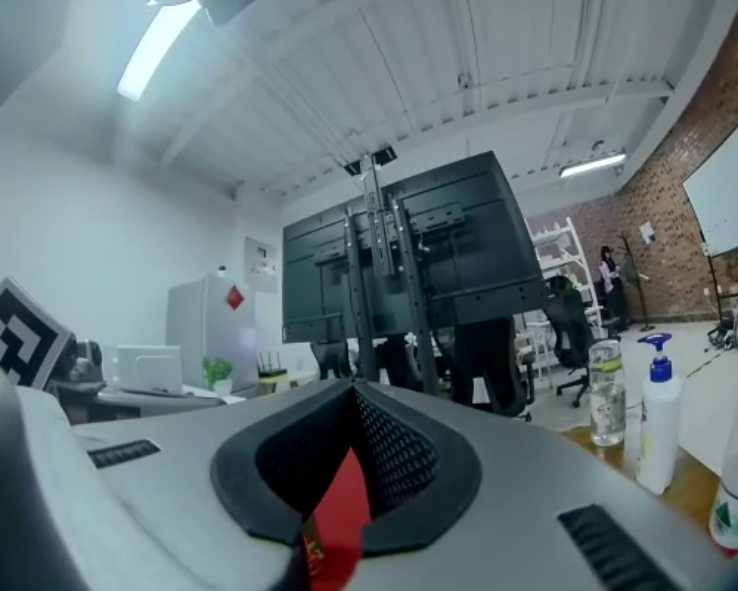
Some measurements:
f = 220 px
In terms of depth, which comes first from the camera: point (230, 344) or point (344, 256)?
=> point (344, 256)
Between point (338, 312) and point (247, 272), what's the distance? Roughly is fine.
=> My estimate is 6 feet.
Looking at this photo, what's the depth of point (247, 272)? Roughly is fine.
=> 8 feet or so.
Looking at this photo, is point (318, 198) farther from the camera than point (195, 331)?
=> yes
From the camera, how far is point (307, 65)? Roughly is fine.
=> That's 4 feet.
